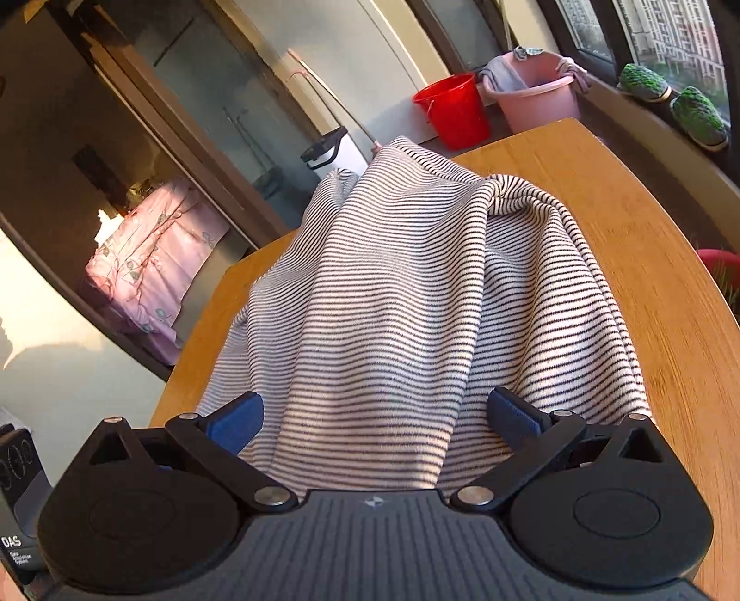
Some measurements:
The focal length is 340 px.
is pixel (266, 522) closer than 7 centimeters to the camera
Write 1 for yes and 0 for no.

1

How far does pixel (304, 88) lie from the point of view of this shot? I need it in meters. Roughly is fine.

1.62

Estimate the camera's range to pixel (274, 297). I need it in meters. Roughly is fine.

0.29

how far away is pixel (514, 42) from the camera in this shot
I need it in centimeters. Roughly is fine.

125

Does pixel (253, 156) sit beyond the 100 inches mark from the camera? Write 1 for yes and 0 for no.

0

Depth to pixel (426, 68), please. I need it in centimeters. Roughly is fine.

149

